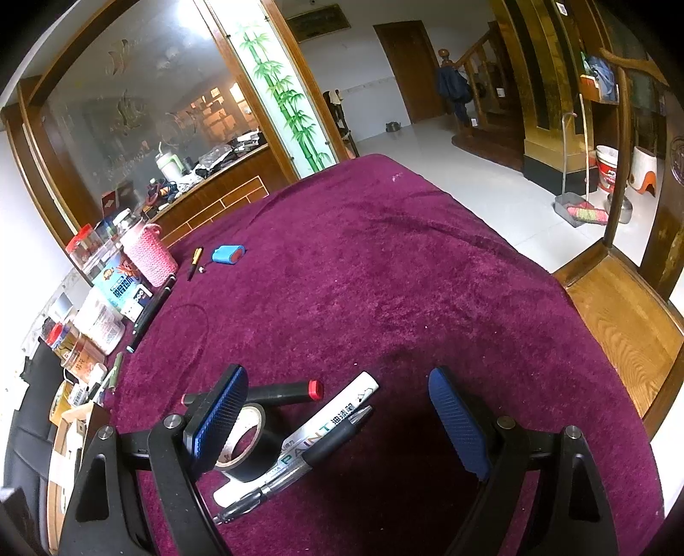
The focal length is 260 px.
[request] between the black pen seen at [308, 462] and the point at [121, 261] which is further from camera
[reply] The point at [121, 261]
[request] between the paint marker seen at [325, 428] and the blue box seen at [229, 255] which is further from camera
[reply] The blue box
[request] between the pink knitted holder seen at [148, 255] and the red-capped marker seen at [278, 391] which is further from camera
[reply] The pink knitted holder
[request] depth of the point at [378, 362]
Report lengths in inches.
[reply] Roughly 7.1 in
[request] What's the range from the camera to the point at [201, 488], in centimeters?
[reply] Roughly 14.6 cm
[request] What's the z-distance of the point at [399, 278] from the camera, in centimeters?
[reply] Roughly 23.4 cm
